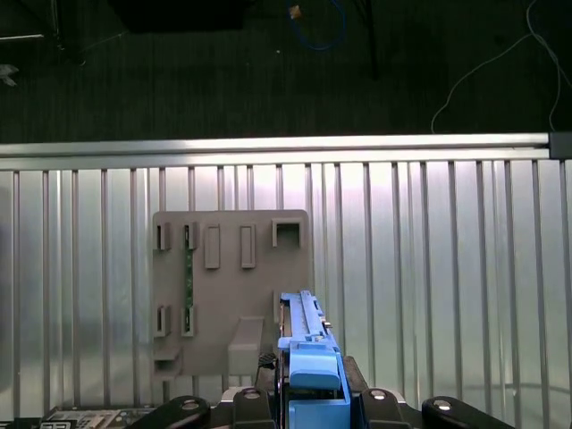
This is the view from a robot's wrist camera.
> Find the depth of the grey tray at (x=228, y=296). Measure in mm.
about 465 millimetres
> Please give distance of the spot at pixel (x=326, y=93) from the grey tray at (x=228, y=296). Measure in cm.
about 102.9 centimetres
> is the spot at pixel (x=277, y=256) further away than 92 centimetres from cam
nope
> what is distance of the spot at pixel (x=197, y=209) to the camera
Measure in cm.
about 47.6 centimetres
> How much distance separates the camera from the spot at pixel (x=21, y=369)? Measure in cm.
about 46.7 centimetres
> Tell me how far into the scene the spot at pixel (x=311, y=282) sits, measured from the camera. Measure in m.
about 0.479 metres
